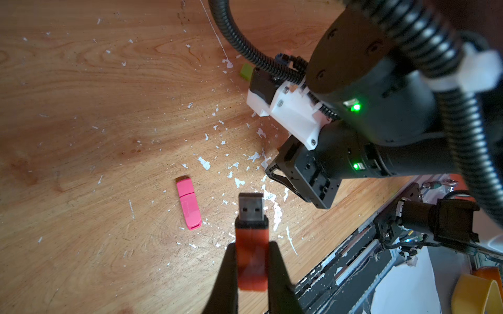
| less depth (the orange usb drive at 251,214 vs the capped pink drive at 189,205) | The orange usb drive |
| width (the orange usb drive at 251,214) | 1.5 centimeters |
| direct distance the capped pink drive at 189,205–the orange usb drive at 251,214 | 16.0 centimeters |
